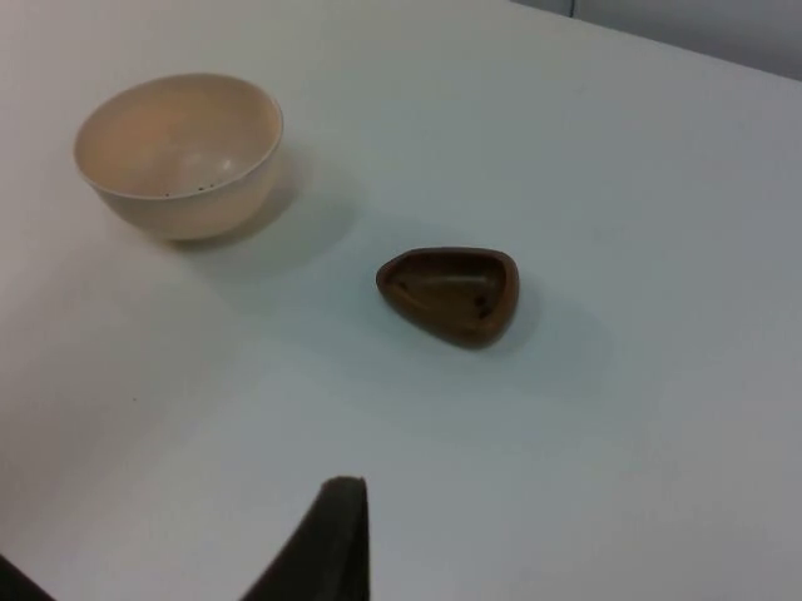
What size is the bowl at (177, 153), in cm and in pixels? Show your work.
Real size ~ 13.3 cm
Edges: (74, 157), (273, 157)
Size in pixels = 273 - 74 = 199 px
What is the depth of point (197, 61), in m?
0.725
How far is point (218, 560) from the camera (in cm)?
40.0
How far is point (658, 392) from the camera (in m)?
0.456
